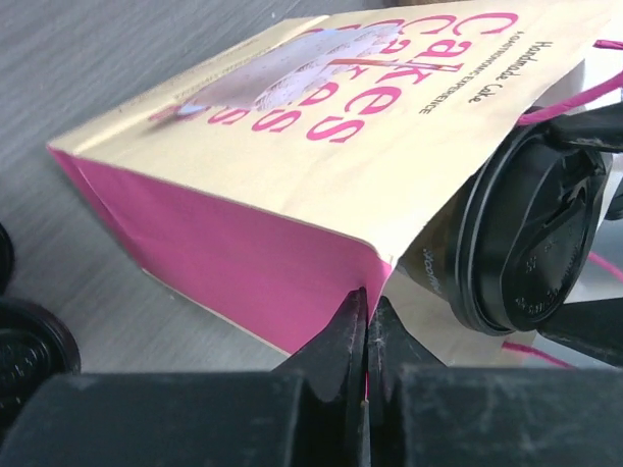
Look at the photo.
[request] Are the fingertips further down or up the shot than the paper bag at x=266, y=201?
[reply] In the shot, the fingertips appear further down.
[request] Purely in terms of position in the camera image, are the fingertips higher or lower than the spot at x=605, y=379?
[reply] The fingertips are higher in the camera image.
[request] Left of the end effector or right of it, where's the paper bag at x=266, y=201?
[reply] That's left.
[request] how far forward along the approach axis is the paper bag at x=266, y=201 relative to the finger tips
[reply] I'd say 24 millimetres.
